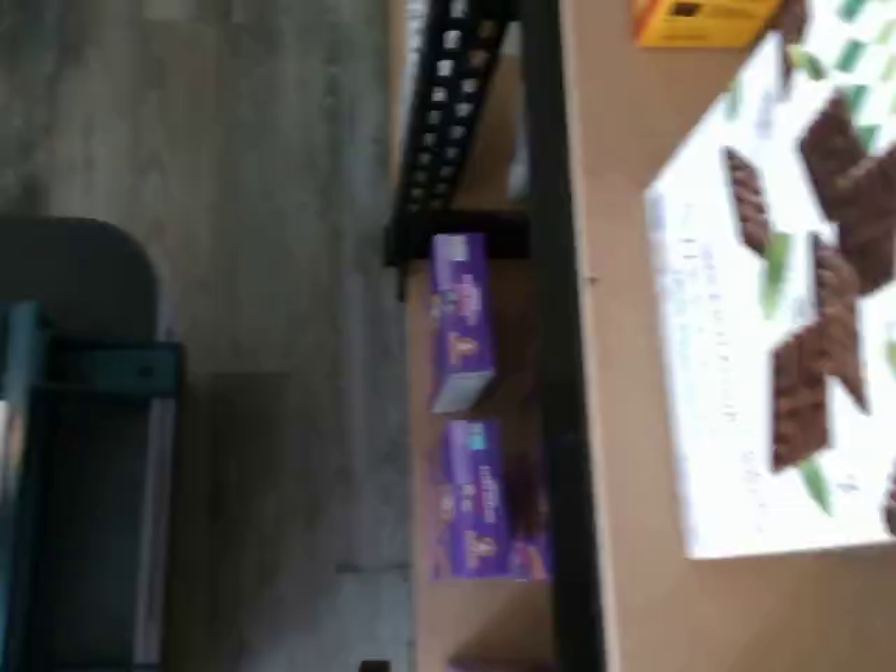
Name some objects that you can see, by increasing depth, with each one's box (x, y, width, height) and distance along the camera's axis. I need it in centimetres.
1. white chocolate box: [645, 0, 251, 559], 26.3 cm
2. black metal shelf: [385, 0, 221, 671], 65.6 cm
3. purple box: [434, 420, 77, 158], 73.3 cm
4. purple box: [431, 234, 65, 179], 78.1 cm
5. purple box: [510, 461, 43, 120], 84.4 cm

